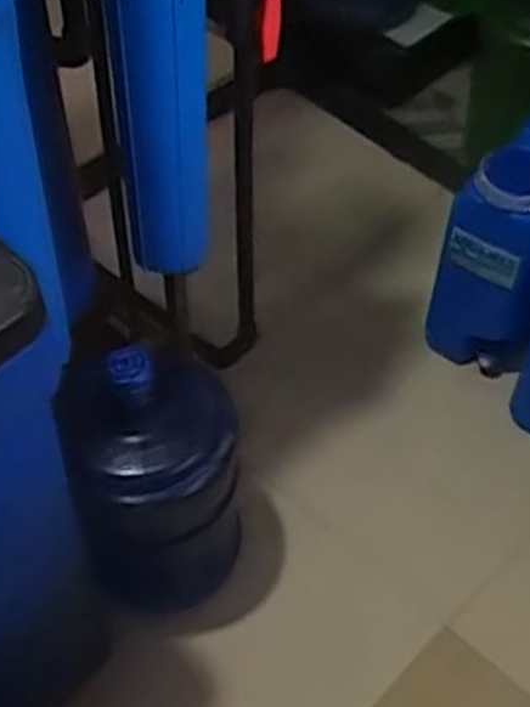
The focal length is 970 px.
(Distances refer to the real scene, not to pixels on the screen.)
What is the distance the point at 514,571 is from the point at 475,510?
12.6 cm

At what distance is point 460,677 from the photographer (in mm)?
1353

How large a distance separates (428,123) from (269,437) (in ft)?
3.272

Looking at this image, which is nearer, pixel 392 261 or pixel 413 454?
pixel 413 454

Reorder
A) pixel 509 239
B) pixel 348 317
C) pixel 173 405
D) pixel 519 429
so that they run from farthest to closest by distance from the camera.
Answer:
pixel 348 317
pixel 519 429
pixel 509 239
pixel 173 405

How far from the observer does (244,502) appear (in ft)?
4.873

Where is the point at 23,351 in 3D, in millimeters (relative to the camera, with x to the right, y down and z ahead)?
(-205, -1, 828)

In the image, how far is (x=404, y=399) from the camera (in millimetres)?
1822

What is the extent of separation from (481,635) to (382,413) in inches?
17.34

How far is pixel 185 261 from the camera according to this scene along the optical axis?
130.5 centimetres

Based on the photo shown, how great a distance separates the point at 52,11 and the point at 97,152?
72.9 cm

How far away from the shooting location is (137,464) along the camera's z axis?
1.211 metres

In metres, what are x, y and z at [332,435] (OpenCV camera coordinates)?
(0.129, 0.157, 1.842)

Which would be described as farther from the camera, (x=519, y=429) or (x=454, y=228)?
(x=519, y=429)

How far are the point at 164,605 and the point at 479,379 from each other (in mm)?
761

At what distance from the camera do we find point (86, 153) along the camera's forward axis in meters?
2.090

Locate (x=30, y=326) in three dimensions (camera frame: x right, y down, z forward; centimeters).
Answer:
(-20.1, -2.3, 83.5)

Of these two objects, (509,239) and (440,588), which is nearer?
(509,239)

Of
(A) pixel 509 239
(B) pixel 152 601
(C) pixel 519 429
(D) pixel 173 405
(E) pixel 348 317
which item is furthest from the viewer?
(E) pixel 348 317

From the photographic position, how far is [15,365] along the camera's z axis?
82.1 cm

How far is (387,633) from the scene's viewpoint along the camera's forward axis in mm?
1737

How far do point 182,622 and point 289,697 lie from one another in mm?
390

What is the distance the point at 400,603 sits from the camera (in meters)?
1.747
